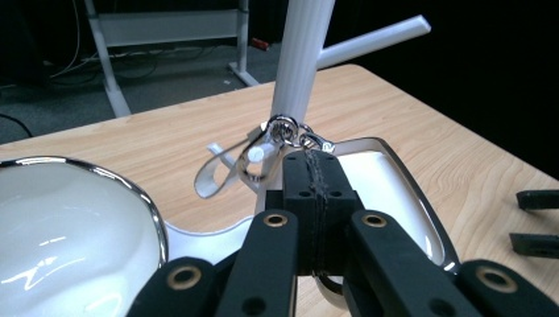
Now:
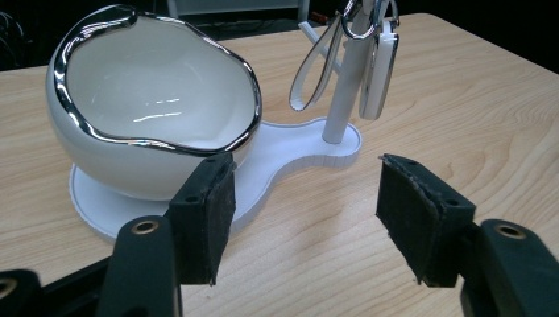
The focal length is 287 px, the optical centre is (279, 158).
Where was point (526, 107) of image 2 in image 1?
[446, 171]
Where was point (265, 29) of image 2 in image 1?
[205, 57]
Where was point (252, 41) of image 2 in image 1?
[176, 111]
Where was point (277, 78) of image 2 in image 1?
[203, 160]
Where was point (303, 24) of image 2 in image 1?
[213, 147]
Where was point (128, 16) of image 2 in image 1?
out of view
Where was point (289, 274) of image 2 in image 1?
out of view
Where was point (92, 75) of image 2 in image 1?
out of view
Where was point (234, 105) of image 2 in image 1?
[140, 233]
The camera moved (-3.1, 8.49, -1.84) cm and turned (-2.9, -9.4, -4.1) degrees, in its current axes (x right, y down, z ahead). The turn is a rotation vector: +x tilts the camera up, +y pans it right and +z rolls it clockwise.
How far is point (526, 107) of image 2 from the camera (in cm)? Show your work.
Match in image 1: (446, 171)
Lens distortion: small
With the camera's turn undone = (446, 171) rotated by (2.9, 9.4, 4.1) degrees = (515, 172)
Shift in y = 172 − 107 = 65 px
Pixels from centre = 172 − 158 = 14 px
Depth = (focal length × move down − pixels from centre × move ahead) ÷ shift = (287 × 8.49 − 14 × (-1.84)) ÷ 65 = (2436.63 − (-25.76)) ÷ 65 = 2462.39 ÷ 65 = 37.9 cm
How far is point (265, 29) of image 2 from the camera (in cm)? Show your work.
Match in image 1: (205, 57)
Lens distortion: small
With the camera's turn undone = (205, 57) rotated by (2.9, 9.4, 4.1) degrees = (260, 40)
Shift in y = 40 − 29 = 11 px
Pixels from centre = 40 − 158 = -118 px
Depth = (focal length × move down − pixels from centre × move ahead) ÷ shift = (287 × 8.49 − (-118) × (-1.84)) ÷ 11 = (2436.63 − 217.12) ÷ 11 = 2219.51 ÷ 11 = 201.8 cm
